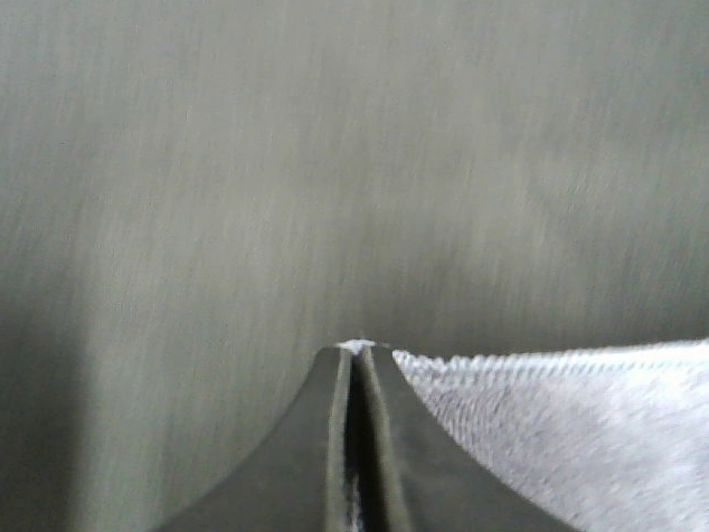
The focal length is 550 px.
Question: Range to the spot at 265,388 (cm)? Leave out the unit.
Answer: 20.7

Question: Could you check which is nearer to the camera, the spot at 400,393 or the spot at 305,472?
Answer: spot at 305,472

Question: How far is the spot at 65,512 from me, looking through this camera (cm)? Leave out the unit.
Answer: 18.4

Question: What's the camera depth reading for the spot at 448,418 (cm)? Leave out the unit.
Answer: 19.3

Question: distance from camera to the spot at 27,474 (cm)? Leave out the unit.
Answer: 18.9

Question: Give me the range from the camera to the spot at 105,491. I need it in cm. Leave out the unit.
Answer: 18.8

